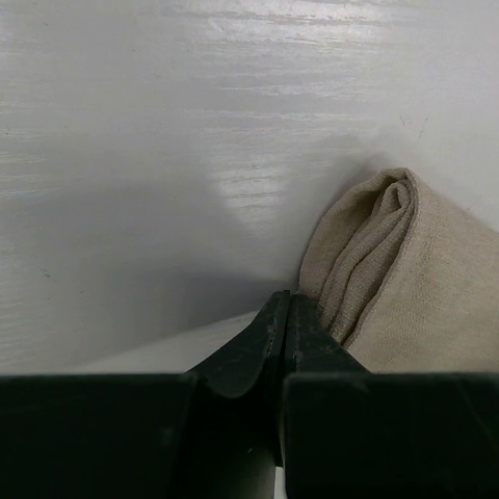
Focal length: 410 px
Query: What distance is the soft beige woven napkin located at (x=420, y=288) from the robot's fingertips? I need it in cm.
Result: That's about 5 cm.
